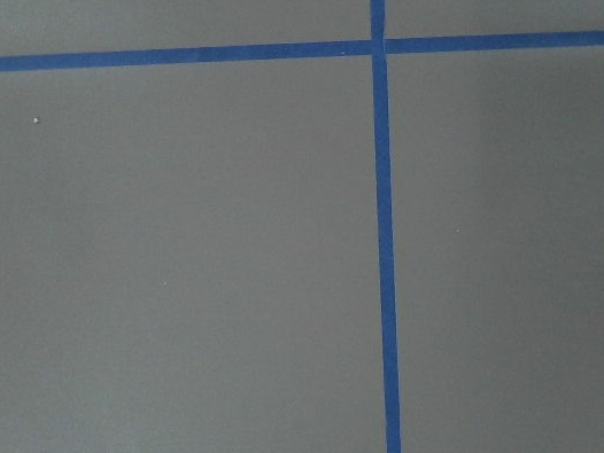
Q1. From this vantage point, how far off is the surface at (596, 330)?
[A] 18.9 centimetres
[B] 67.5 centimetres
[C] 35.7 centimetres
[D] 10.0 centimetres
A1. [C]

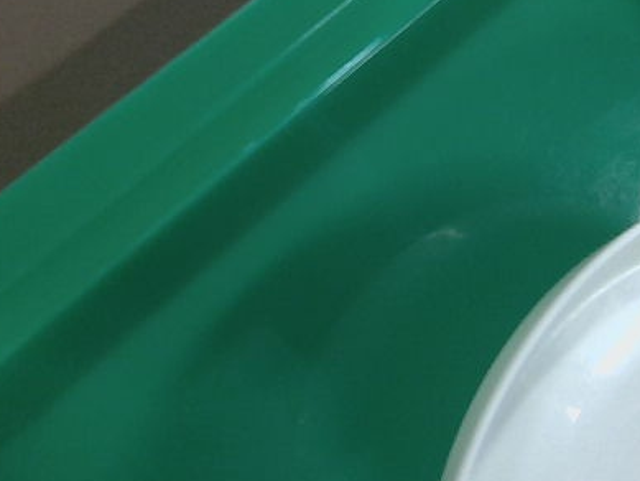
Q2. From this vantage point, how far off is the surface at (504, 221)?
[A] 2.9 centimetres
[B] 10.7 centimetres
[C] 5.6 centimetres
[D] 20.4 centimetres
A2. [D]

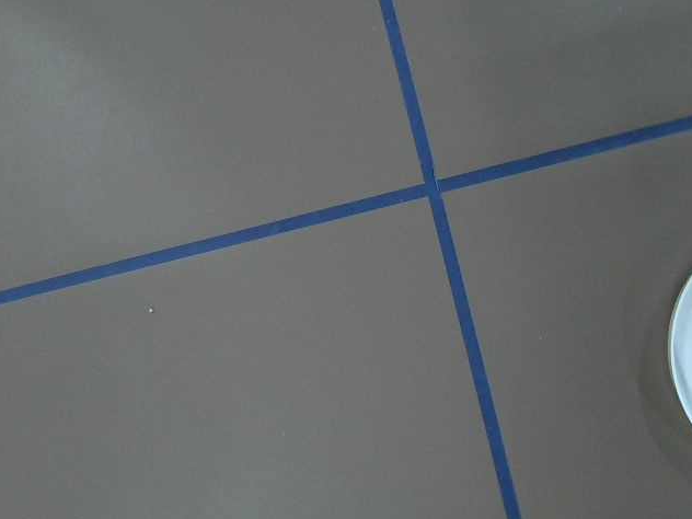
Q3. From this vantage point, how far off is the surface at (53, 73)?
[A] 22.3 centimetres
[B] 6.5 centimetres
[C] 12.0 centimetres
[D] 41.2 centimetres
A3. [D]

